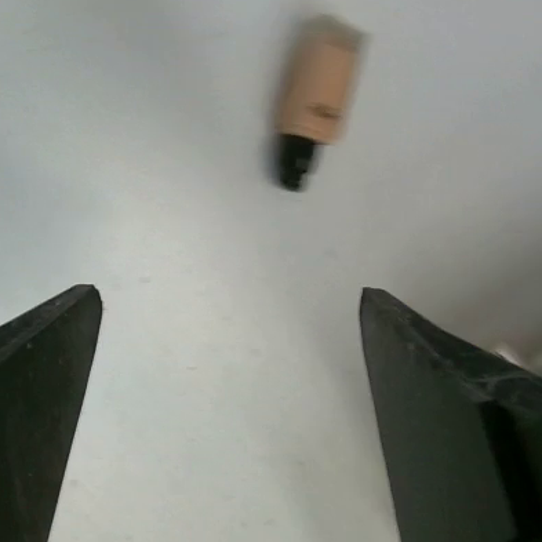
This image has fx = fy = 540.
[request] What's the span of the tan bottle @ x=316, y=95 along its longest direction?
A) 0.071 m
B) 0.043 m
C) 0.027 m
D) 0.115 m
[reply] D) 0.115 m
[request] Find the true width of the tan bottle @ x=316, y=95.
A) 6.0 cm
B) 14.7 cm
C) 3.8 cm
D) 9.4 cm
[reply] C) 3.8 cm
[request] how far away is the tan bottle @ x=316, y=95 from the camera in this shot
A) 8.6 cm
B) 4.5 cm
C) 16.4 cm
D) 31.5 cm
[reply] D) 31.5 cm
